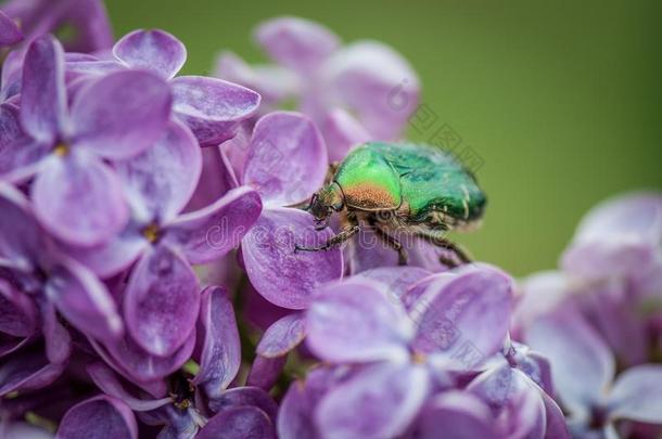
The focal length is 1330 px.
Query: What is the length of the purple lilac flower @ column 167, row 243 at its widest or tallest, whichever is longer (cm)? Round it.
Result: 2 cm
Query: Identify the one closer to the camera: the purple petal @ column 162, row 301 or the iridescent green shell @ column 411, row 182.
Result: The purple petal
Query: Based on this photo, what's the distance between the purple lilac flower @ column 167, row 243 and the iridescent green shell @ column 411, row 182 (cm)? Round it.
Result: 3 cm
